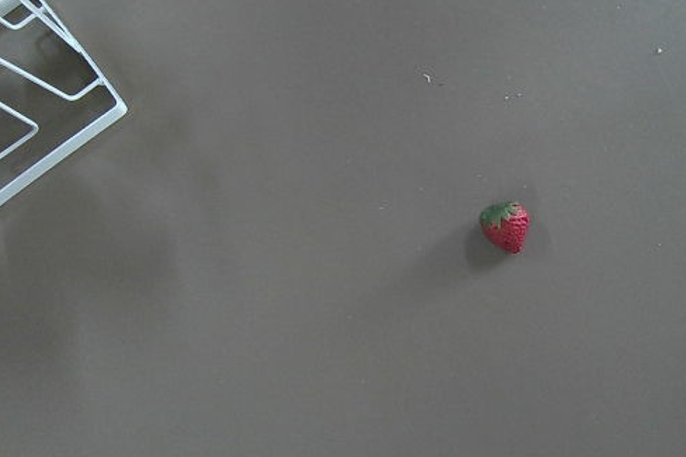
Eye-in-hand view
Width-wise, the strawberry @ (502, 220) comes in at 31 millimetres.
